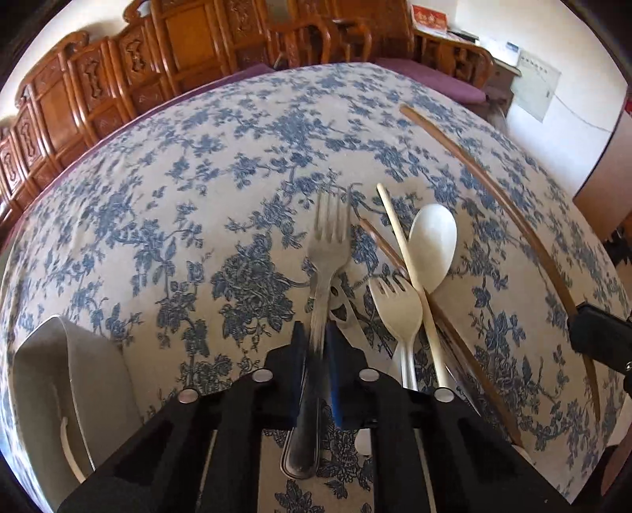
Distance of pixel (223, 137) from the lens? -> 24.2 centimetres
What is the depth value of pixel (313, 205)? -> 17.7 centimetres
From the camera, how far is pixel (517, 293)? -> 13.5 centimetres
